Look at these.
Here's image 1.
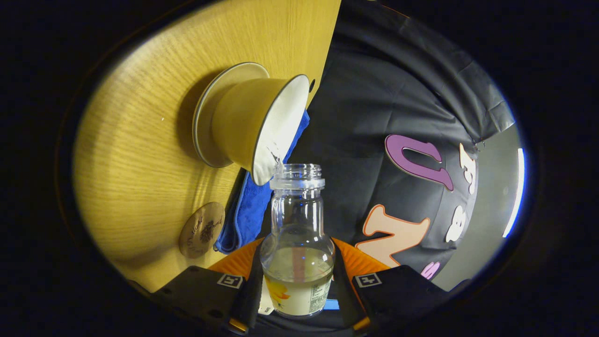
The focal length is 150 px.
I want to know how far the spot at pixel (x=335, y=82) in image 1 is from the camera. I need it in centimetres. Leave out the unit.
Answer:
54.8
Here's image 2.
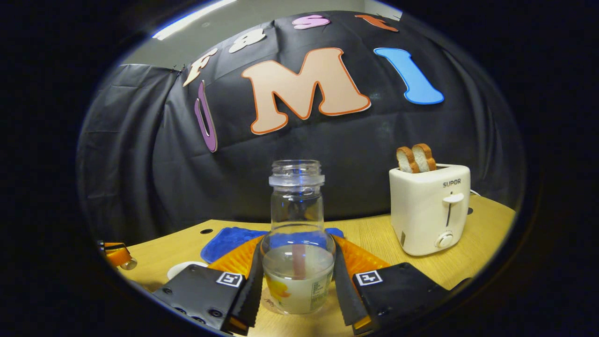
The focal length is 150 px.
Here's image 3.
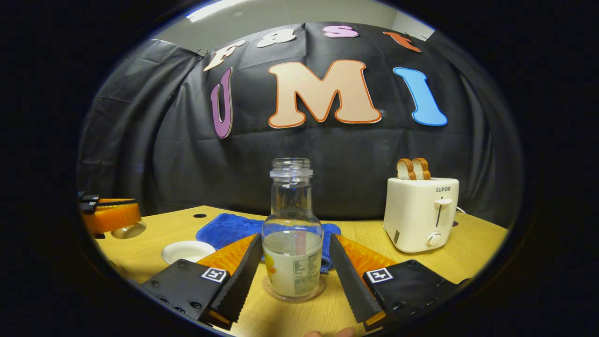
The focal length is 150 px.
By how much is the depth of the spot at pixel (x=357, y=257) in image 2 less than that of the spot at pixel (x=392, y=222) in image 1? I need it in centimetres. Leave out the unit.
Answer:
32.4
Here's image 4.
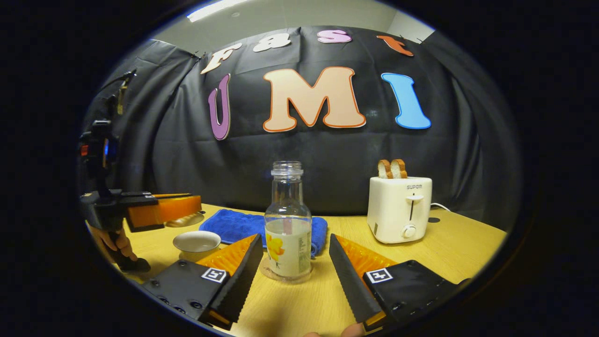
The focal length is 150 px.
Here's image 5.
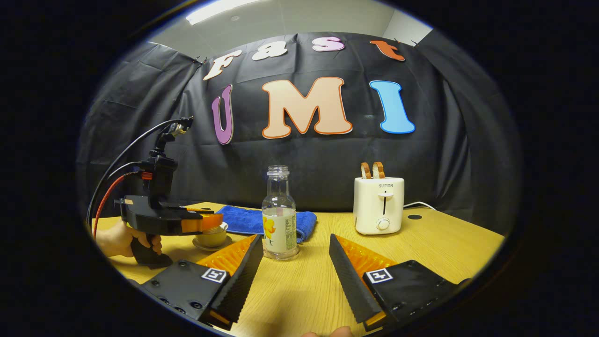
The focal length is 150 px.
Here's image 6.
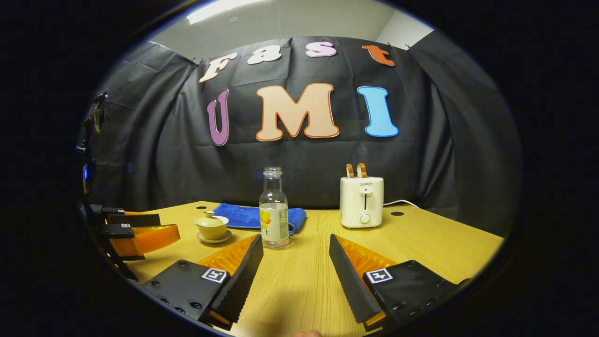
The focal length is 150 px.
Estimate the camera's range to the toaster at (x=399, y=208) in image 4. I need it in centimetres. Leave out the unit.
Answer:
24.6
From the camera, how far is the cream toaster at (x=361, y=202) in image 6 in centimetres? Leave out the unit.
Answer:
38.1
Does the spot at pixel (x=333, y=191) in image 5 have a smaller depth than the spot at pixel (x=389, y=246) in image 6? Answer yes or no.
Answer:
No
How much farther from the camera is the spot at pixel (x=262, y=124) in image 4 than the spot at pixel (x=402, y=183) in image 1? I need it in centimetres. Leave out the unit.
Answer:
7.9
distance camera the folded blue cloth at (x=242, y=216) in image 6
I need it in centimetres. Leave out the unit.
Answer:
45.4
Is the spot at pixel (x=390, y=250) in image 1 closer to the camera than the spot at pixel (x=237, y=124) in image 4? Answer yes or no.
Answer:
Yes
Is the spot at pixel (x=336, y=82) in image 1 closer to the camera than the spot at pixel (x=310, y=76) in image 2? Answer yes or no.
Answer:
No
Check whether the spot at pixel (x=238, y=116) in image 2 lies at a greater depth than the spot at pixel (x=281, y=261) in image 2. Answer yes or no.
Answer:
Yes
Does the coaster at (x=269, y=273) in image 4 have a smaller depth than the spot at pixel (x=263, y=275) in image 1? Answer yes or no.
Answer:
No
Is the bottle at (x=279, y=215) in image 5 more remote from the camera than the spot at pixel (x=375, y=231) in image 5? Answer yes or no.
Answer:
No
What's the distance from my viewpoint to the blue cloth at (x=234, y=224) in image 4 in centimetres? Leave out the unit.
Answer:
35.4
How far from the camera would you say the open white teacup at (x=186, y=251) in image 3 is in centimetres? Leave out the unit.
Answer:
15.6
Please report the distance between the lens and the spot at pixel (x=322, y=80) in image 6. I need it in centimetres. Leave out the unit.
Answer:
59.0
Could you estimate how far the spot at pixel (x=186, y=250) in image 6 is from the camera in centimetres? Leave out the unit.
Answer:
22.1
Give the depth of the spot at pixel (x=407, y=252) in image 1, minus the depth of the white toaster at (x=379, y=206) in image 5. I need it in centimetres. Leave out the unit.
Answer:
6.5
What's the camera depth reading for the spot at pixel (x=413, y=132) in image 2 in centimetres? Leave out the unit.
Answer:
31.6
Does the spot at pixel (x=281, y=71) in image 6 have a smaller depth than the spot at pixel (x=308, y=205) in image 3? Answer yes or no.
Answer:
No
